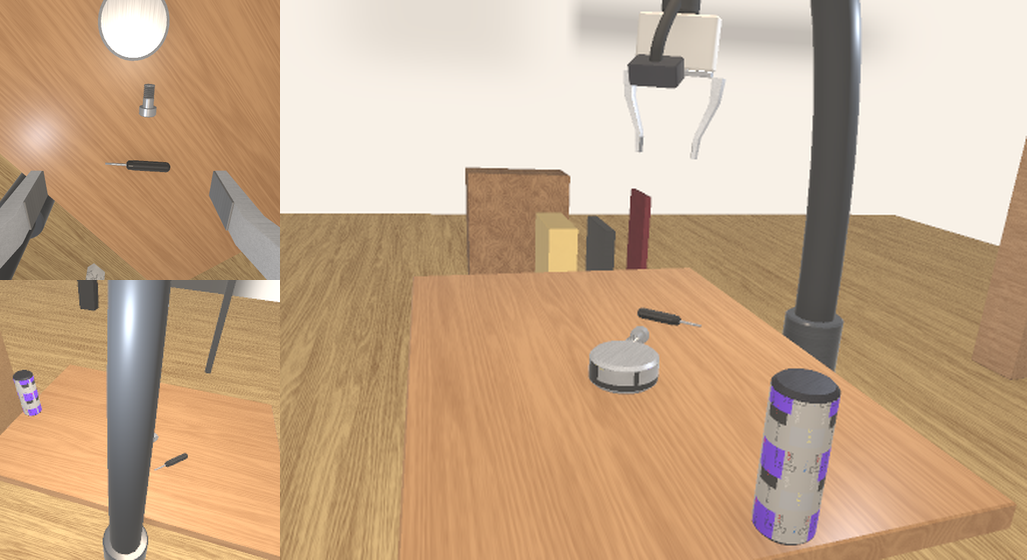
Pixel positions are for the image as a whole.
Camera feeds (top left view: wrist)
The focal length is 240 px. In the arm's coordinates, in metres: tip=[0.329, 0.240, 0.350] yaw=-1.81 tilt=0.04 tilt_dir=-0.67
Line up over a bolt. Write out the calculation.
Bolt: at (148, 102)
Going straight down, the gripper lands at: (124, 77)
Error right in the image ≈ 0.032 m
Error up in the image ≈ -0.031 m
Image right, in the arm's axes = (cos(yaw), sin(yaw)) = (cos(-1.81), sin(-1.81)) = (-0.237, -0.972)
Image up, in the arm's axes = (-sin(yaw), cos(yaw)) = (0.972, -0.237)
Move = error right × image right + error up × image up = 0.032 × (-0.237, -0.972) + (-0.031) × (0.972, -0.237) = (-0.038, -0.024) m
Goal = tip + move = (0.329, 0.240) + (-0.038, -0.024) = (0.291, 0.216) m
Length of the move = √((-0.038)² + (-0.024)²) = 0.045 m
Already lined up (within 0.02 m)? 0.045 ≥ 0.02, so no
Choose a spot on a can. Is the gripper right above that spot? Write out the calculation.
Can: at (133, 27)
Going straight down, the gripper lands at: (124, 77)
Error right in the image ≈ 0.011 m
Error up in the image ≈ 0.063 m
Image right, in the arm's axes = (cos(yaw), sin(yaw)) = (cos(-1.81), sin(-1.81)) = (-0.237, -0.972)
Image up, in the arm's axes = (-sin(yaw), cos(yaw)) = (0.972, -0.237)
Move = error right × image right + error up × image up = 0.011 × (-0.237, -0.972) + 0.063 × (0.972, -0.237) = (0.059, -0.026) m
Goal = tip + move = (0.329, 0.240) + (0.059, -0.026) = (0.388, 0.214) m
Length of the move = √(0.059² + (-0.026)²) = 0.064 m
Lined up (within 0.02 m)? 0.064 ≥ 0.02, so no
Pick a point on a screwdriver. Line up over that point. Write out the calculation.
Screwdriver: at (144, 166)
Going straight down, the gripper lands at: (124, 77)
Error right in the image ≈ 0.030 m
Error up in the image ≈ -0.135 m
Image right, in the arm's axes = (cos(yaw), sin(yaw)) = (cos(-1.81), sin(-1.81)) = (-0.237, -0.972)
Image up, in the arm's axes = (-sin(yaw), cos(yaw)) = (0.972, -0.237)
Move = error right × image right + error up × image up = 0.030 × (-0.237, -0.972) + (-0.135) × (0.972, -0.237) = (-0.138, 0.003) m
Goal = tip + move = (0.329, 0.240) + (-0.138, 0.003) = (0.191, 0.243) m
Length of the move = √((-0.138)² + 0.003²) = 0.138 m
Already lined up (within 0.02 m)? 0.138 ≥ 0.02, so no
